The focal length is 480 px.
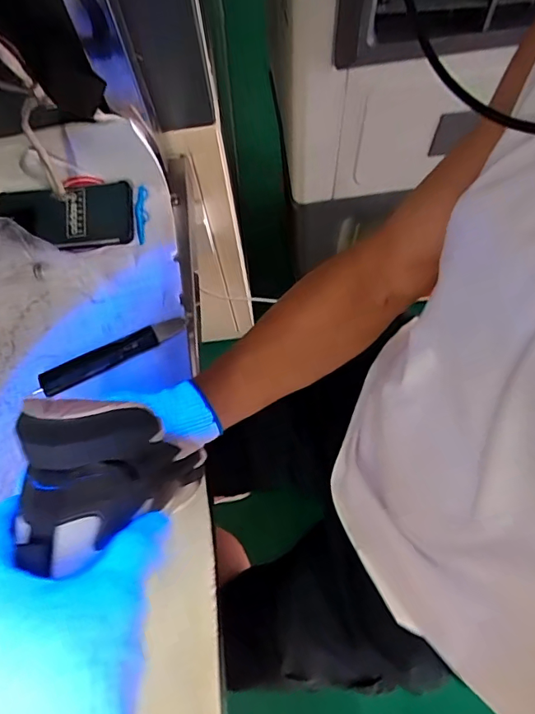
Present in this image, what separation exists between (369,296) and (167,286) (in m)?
0.23

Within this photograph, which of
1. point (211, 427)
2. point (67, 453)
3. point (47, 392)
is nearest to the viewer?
point (67, 453)

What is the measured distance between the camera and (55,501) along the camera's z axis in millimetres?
251

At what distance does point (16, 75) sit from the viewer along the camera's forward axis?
0.43 meters

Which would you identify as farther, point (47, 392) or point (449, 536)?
point (47, 392)

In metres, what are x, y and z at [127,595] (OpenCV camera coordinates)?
(-0.070, 0.120, 0.240)

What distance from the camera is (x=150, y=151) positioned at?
565 millimetres

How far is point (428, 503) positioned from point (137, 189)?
47.7 cm

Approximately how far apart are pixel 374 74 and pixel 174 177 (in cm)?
29.8

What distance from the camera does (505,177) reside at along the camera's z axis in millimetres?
289

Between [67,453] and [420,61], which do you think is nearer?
[67,453]

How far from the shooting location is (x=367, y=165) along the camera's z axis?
2.656 feet

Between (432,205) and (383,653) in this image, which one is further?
(383,653)

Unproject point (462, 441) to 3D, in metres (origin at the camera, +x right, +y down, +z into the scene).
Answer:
(0.147, 0.064, 0.362)

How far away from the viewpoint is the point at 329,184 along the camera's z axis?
2.770 ft

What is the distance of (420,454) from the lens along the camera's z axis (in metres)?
0.42

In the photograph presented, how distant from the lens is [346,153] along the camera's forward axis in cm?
78.1

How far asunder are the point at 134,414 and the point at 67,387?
10.75 inches

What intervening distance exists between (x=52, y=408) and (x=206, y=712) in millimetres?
326

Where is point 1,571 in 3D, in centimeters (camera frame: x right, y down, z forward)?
(-12.9, 10.4, 23.1)

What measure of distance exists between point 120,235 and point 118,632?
1.486 ft

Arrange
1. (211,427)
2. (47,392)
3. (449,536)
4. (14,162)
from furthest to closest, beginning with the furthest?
(14,162) > (47,392) > (211,427) > (449,536)

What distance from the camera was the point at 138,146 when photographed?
0.56m
